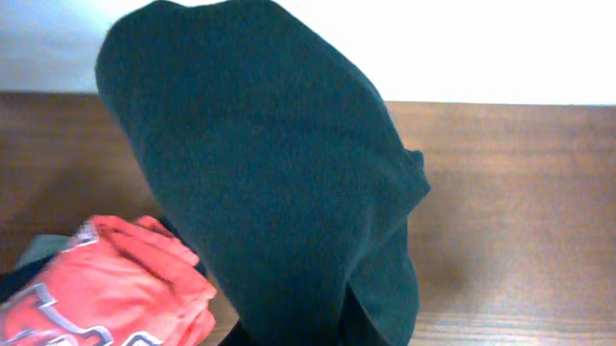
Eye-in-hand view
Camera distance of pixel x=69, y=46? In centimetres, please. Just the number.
47.2

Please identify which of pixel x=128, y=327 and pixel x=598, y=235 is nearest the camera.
pixel x=128, y=327

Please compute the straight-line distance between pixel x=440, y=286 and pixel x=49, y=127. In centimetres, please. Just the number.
72.3

